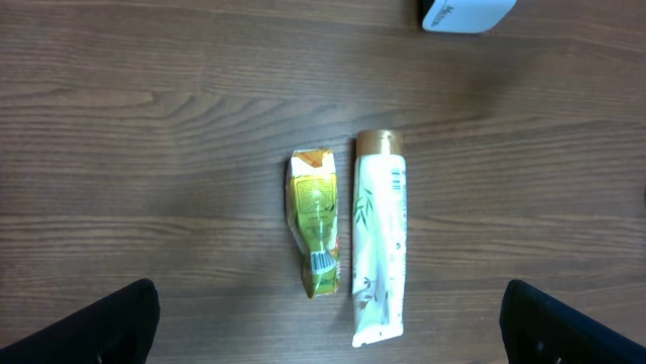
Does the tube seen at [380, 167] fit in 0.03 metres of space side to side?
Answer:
No.
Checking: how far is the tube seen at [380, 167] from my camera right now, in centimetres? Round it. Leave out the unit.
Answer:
31
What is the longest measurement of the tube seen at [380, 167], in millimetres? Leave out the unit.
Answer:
197
